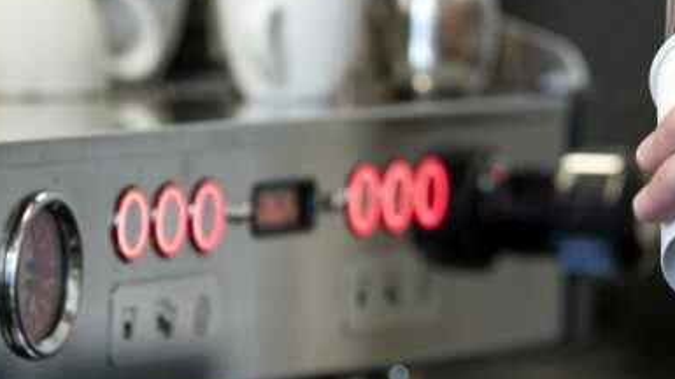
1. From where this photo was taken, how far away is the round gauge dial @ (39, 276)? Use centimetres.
approx. 151.7cm
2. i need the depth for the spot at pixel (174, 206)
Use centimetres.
approx. 159.2cm
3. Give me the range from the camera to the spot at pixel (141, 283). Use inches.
approx. 62.0in
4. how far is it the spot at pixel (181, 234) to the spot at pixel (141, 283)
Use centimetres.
approx. 3.0cm
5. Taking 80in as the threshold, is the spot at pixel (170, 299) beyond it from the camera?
nope
